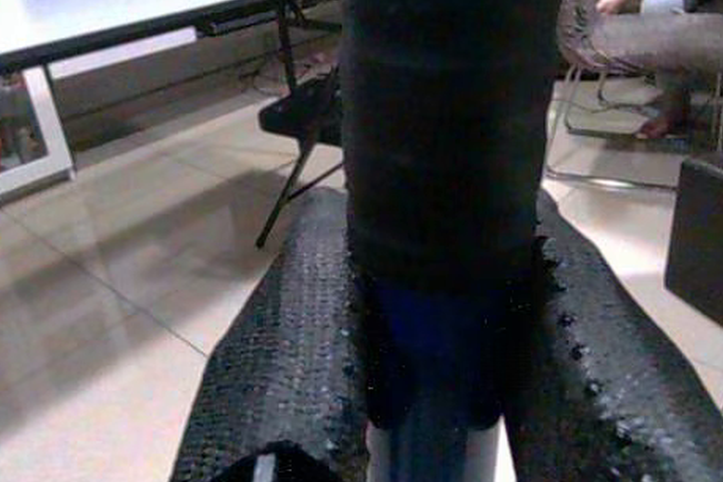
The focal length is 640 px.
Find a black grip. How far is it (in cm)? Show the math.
Location: (416, 159)
Edge pixels: (345, 34), (553, 37)
Size in the image = sqrt((553 - 345)^2 + (37 - 34)^2) = 208 px
Actual size ≈ 2.1 cm
Distance from the camera = focal length * actual size / size in the image = 640 * 2.1 / 208 = 6.5 cm
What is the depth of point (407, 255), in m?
0.066
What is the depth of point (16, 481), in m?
0.995
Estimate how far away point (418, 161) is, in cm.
6.2
